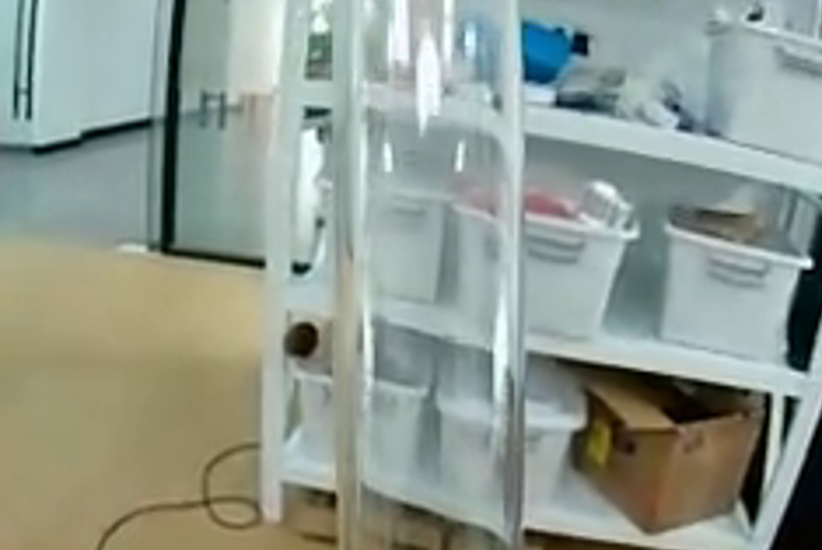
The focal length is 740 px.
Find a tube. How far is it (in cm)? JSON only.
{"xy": [435, 54], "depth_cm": 9.2}
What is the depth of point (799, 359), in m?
1.458
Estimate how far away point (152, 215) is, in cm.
347.6
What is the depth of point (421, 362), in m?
0.092
